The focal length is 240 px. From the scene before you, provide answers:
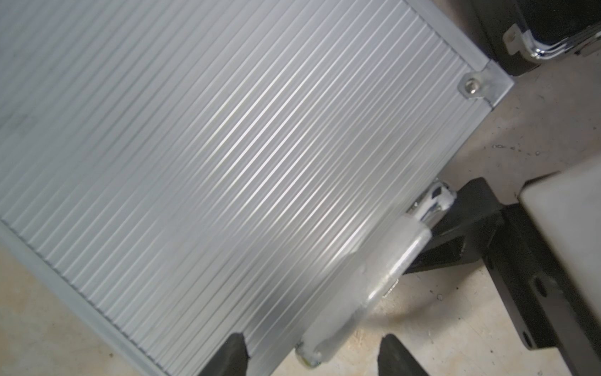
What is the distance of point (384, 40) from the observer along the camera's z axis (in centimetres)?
10.6

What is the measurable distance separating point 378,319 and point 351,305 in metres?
0.08

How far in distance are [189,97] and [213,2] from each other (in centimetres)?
3.9

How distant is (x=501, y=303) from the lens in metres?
0.16

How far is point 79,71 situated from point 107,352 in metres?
0.17

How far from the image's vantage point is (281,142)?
0.10 meters

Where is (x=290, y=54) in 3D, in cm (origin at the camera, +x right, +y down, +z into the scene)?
(-0.4, -5.3, 10.6)

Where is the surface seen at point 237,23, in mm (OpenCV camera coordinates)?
(-26, -65, 107)

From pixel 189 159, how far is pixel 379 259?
0.293ft

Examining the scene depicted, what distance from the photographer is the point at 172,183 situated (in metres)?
0.10

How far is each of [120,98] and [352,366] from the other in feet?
0.64

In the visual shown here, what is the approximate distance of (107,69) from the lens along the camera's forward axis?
106 millimetres

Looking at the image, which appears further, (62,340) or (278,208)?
(62,340)

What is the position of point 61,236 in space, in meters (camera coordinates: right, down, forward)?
(-0.101, 0.020, 0.102)

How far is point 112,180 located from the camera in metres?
0.10

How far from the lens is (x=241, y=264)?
100mm

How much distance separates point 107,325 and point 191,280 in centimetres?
3.9

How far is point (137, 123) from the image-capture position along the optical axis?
105 millimetres

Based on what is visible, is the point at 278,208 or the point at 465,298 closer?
the point at 278,208

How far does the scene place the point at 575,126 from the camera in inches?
6.59
